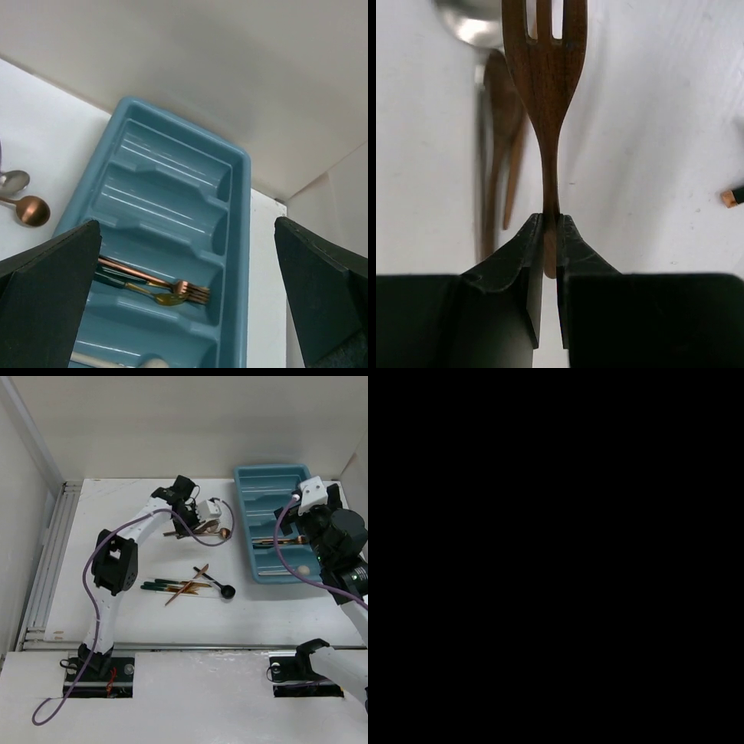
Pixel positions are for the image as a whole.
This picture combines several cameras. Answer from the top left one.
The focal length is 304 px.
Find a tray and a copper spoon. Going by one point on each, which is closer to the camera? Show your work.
Tray: pixel (238, 165), depth ≈ 65.5 cm
Copper spoon: pixel (31, 211), depth ≈ 47.2 cm
Depths: 47.2 < 65.5
Closer to the camera: copper spoon
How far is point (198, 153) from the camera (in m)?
0.656
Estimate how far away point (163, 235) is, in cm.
47.8
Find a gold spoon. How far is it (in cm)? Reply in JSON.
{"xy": [165, 298], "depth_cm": 48.3}
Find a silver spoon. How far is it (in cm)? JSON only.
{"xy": [12, 181], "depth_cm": 47.7}
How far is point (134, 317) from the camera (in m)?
0.409
